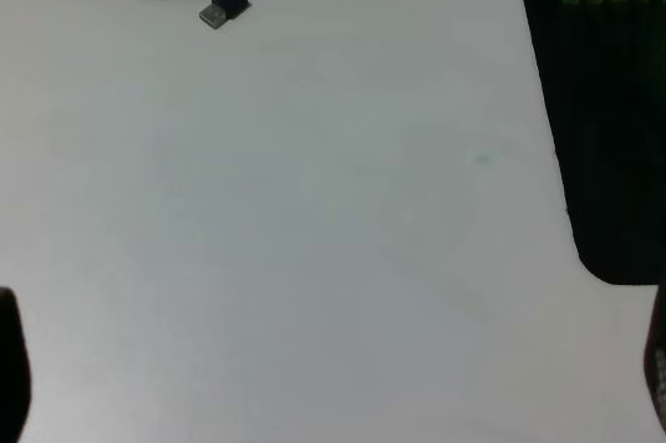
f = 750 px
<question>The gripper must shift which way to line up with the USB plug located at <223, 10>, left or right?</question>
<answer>left</answer>
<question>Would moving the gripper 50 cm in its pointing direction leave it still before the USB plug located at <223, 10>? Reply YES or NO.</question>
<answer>NO</answer>
